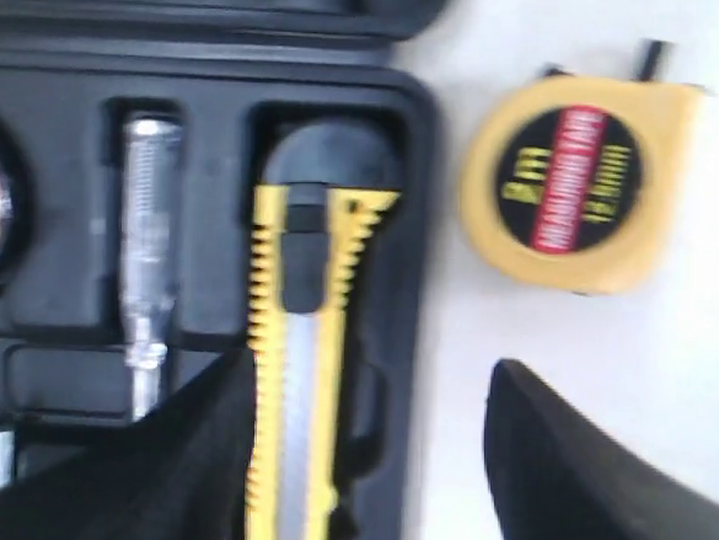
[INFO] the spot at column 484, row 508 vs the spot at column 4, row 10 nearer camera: The spot at column 4, row 10.
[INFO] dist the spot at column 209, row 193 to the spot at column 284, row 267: 2.9 centimeters.
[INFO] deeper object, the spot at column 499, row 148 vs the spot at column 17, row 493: The spot at column 499, row 148.
